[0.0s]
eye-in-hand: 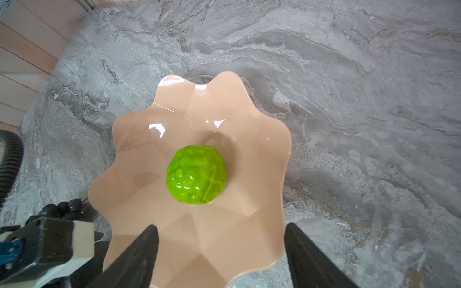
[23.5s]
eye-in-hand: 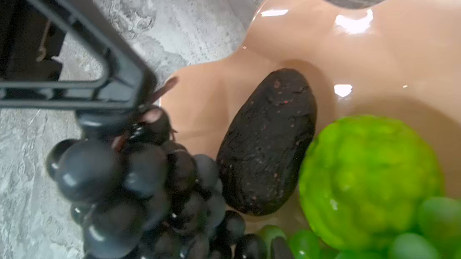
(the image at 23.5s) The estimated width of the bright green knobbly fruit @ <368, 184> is 0.067 m.
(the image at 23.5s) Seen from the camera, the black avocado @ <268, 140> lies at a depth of 0.161 m.
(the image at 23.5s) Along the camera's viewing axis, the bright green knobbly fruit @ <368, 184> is 0.122 m out.
